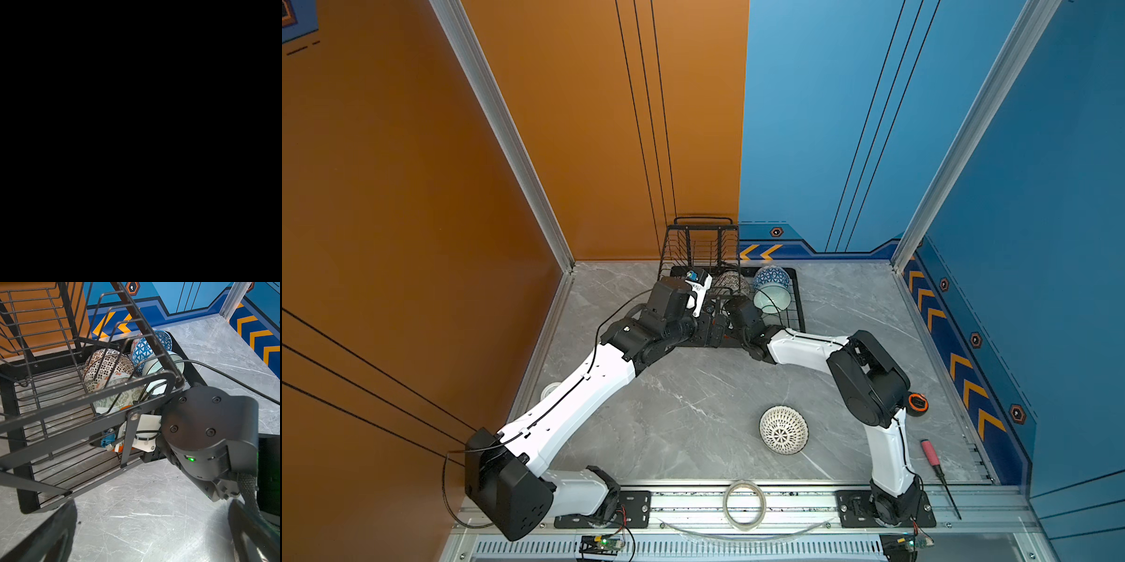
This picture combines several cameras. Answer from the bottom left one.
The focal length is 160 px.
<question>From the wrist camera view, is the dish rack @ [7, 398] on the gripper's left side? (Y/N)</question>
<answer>Y.</answer>
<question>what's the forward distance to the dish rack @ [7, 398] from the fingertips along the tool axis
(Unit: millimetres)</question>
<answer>226 mm.</answer>
